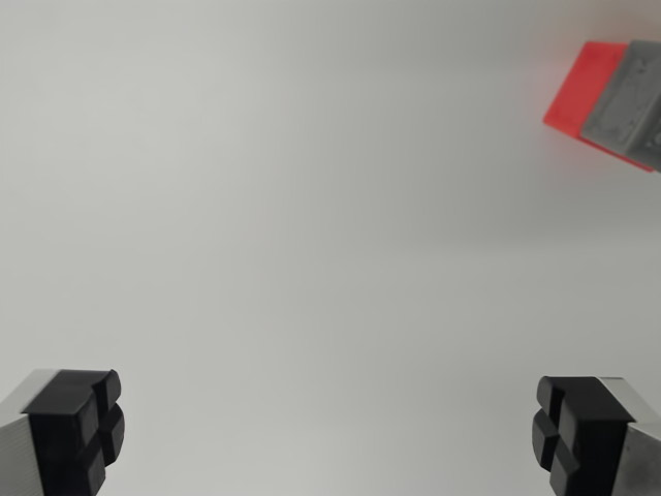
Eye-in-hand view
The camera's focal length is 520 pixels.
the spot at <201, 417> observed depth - 17.5 in
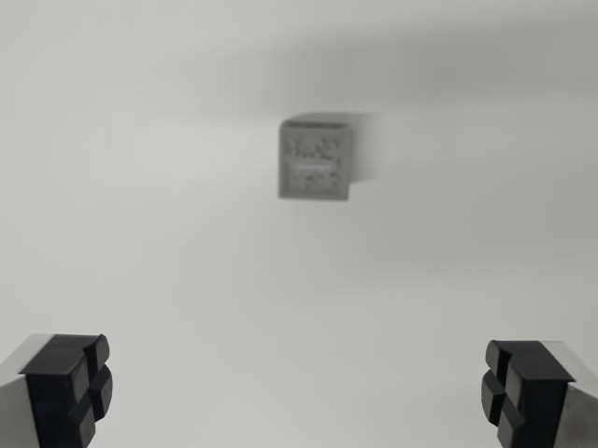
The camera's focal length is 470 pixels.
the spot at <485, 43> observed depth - 14.8 in
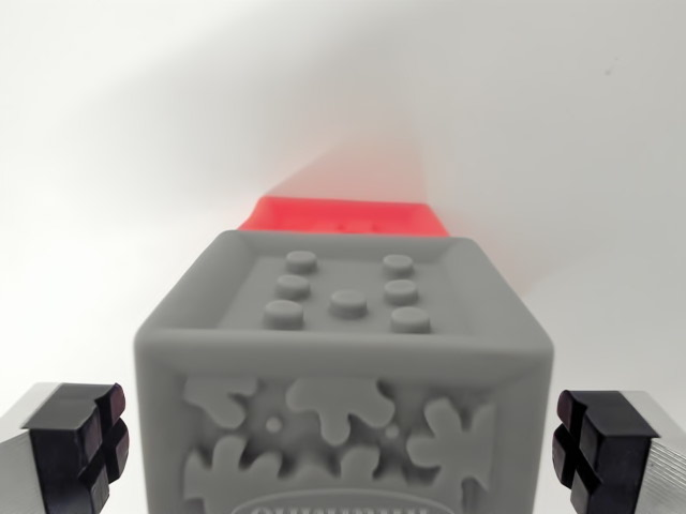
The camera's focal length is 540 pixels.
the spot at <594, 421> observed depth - 3.7 in
